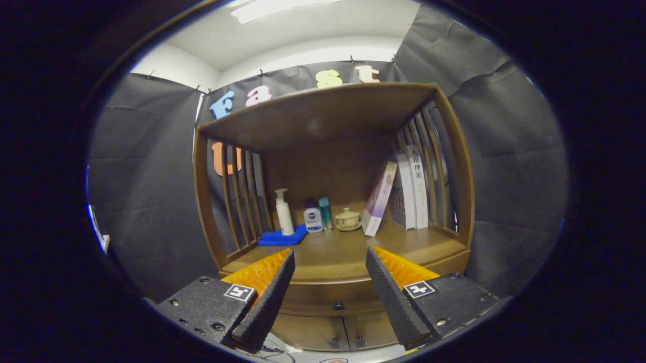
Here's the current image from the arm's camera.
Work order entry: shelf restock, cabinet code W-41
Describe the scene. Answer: A wooden cabinet with slatted sides stands in a space lined with black sheeting. On its shelf are a white pump bottle, a blue cloth, small containers, a lidded pot and some books. Colourful letters are fixed above it, and two gripper jaws reach in from below.
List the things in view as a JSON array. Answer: ["wooden cabinet", "white pump bottle", "blue cloth", "small bottles", "lidded pot", "books", "colourful letters", "black sheeting", "gripper jaws"]
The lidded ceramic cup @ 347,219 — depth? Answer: Roughly 494 millimeters
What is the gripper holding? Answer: The gripper isn't holding anything; its jaws are open and empty.
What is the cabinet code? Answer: The cabinet code is W-41.
